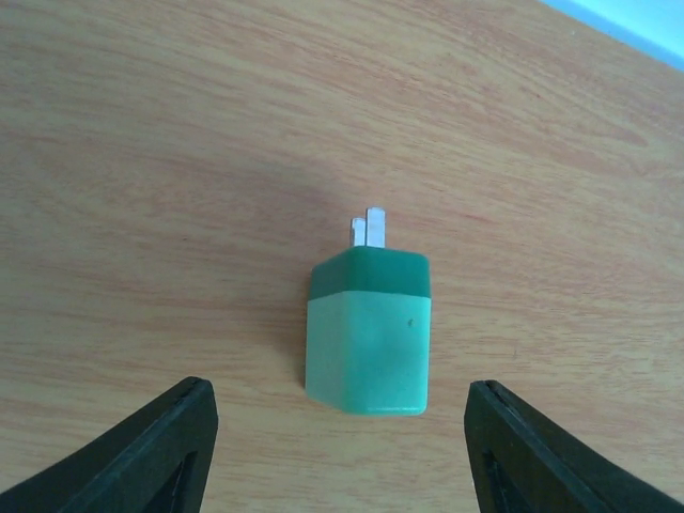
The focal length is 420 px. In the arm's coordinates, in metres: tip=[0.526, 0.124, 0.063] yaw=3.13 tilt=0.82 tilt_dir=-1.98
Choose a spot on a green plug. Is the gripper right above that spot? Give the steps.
Green plug: at (370, 332)
Going straight down, the gripper lands at: (285, 392)
Gap right in the image ≈ 0.011 m
Gap up in the image ≈ 0.016 m
Image right, in the arm's axes = (cos(yaw), sin(yaw)) = (cos(3.13), sin(3.13)) = (-1.000, 0.012)
Image up, in the arm's axes = (-sin(yaw), cos(yaw)) = (-0.012, -1.000)
Move = gap right * image right + gap up * image up = 0.011 * (-1.000, 0.012) + 0.016 * (-0.012, -1.000) = (-0.011, -0.016) m
New position = tip + move = (0.526, 0.124) + (-0.011, -0.016) = (0.515, 0.108) m
Length of the move = sqrt((-0.011)^2 + (-0.016)^2) = 0.019 m
Lined up (within 0.02 m)? 0.019 < 0.02, so yes
